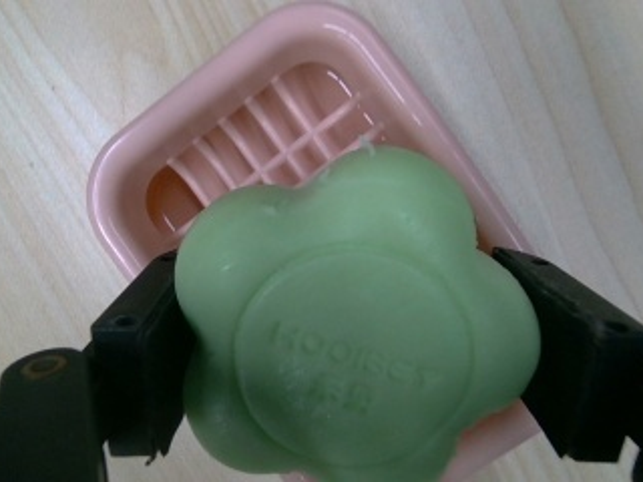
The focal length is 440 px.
Q1. Determine whether the spot at pixel <587, 404> is positioned farther from the camera than the spot at pixel <7, 97>.
A1. No.

Q2. How far back from the lens is the spot at pixel <89, 242>?
A2. Roughly 138 mm.

Q3. camera to the spot at pixel <471, 374> distance pls
A3. Roughly 68 mm.

Q4. Does the spot at pixel <109, 368> lie beyond 42 mm of the camera?
A4. Yes.

Q5. The spot at pixel <420, 444> nearer to the lens than the spot at pixel <15, 115>?
A5. Yes.

Q6. Give me the direct distance from the spot at pixel <420, 444> to the spot at pixel <15, 115>.
A6. Roughly 149 mm.

